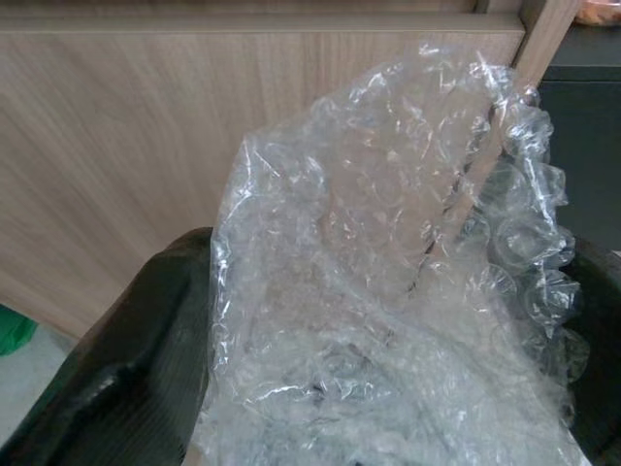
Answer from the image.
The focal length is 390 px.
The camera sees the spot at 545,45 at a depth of 17 centimetres.
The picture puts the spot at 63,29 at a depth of 17 centimetres.
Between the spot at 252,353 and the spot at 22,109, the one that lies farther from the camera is the spot at 22,109.
